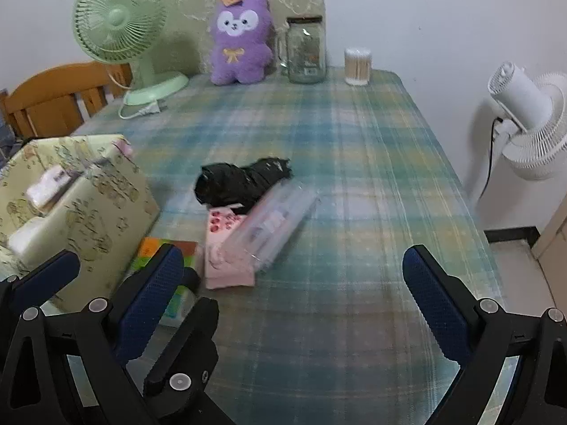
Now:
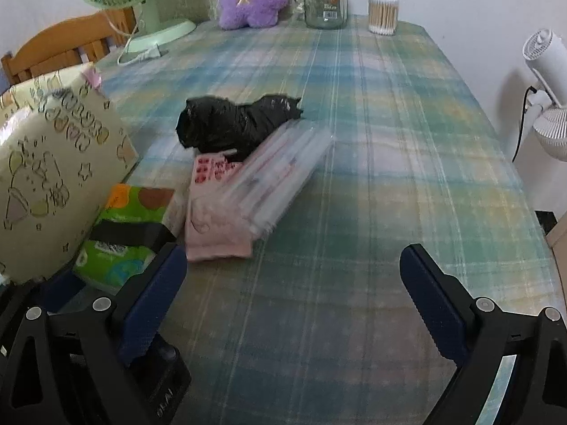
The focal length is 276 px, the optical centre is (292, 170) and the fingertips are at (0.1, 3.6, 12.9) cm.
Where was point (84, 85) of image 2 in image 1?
[119, 154]
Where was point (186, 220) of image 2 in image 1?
[205, 260]
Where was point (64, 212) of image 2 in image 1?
[108, 256]
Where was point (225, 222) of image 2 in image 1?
[235, 260]
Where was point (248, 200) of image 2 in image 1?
[253, 244]
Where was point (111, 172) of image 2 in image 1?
[141, 223]
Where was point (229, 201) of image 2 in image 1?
[238, 245]
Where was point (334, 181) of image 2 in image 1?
[318, 226]
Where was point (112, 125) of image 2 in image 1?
[140, 186]
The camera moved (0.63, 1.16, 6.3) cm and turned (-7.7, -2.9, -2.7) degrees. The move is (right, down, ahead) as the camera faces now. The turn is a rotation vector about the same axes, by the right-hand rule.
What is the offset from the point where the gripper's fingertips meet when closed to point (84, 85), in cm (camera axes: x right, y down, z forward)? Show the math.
Match in image 1: (119, 154)
Lens distortion: too large to triangulate
Depth by eye: about 14.5 cm
Right of the camera: about -14.5 cm
Down from the camera: about -5.9 cm
From the fingertips = (right, down, depth) - fingertips = (-14.5, -5.9, 14.5) - (0.1, 3.6, 12.9) = (-14.6, -9.5, 1.6) cm
Between the fingers? no
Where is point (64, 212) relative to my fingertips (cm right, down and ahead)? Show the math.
Match in image 1: (108, 256)
Lens distortion: too large to triangulate
Depth by eye: about 13.7 cm
Right of the camera: about -15.4 cm
Down from the camera: about 2.8 cm
From the fingertips = (right, down, depth) - fingertips = (-15.4, 2.8, 13.7) - (0.1, 3.6, 12.9) = (-15.5, -0.8, 0.8) cm
Between the fingers? no
